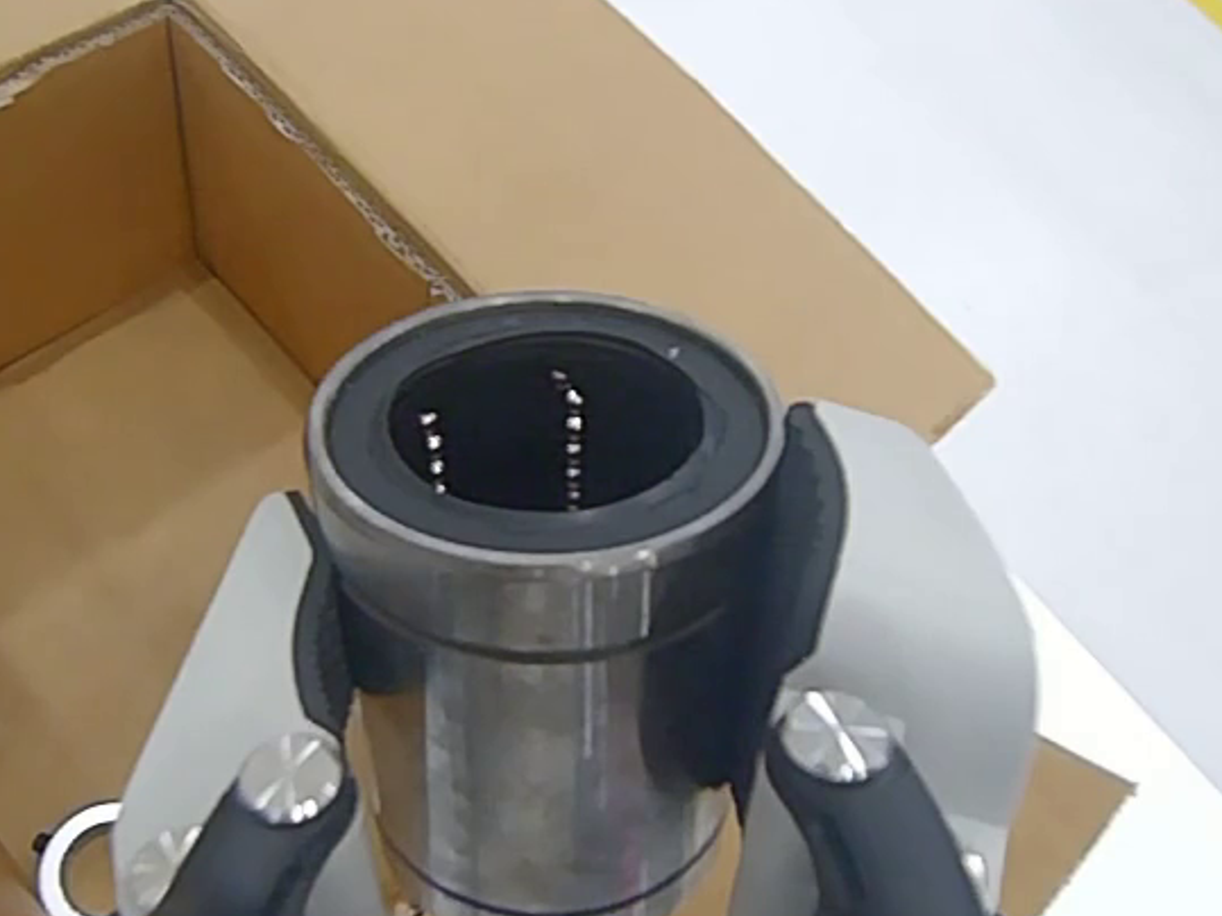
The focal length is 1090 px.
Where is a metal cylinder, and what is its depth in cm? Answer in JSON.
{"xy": [540, 479], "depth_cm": 13.5}
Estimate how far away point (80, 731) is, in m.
0.427
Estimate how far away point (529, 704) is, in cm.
10.6
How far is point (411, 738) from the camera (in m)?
0.116
